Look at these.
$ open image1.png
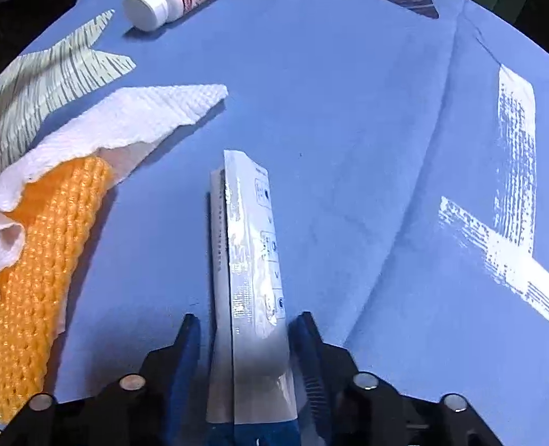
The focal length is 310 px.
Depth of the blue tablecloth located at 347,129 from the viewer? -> 16.6 cm
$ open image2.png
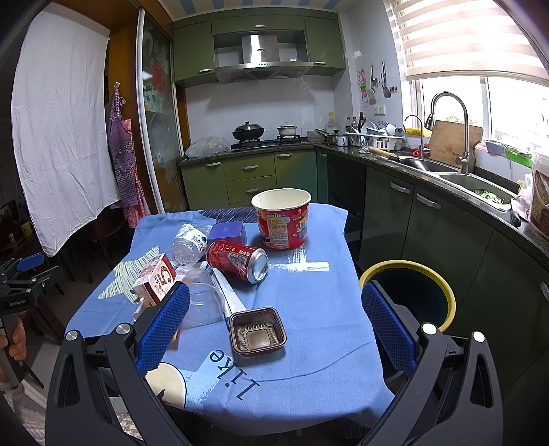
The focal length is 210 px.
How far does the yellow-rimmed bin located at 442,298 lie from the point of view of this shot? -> 33.4 cm
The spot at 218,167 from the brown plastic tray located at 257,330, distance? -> 180.3 cm
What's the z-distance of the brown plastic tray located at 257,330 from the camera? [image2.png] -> 28.1 cm
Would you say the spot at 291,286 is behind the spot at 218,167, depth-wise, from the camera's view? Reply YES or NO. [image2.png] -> NO
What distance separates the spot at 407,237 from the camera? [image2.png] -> 81.3 cm
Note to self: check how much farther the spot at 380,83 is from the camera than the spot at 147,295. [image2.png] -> 112.2 cm
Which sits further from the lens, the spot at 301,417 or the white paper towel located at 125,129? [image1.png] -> the white paper towel located at 125,129
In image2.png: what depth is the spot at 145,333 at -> 6.5 cm
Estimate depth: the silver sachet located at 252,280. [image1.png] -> 11.5 cm
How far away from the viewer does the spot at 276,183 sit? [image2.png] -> 200.4 cm
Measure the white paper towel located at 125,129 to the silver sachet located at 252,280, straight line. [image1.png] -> 9.7 cm
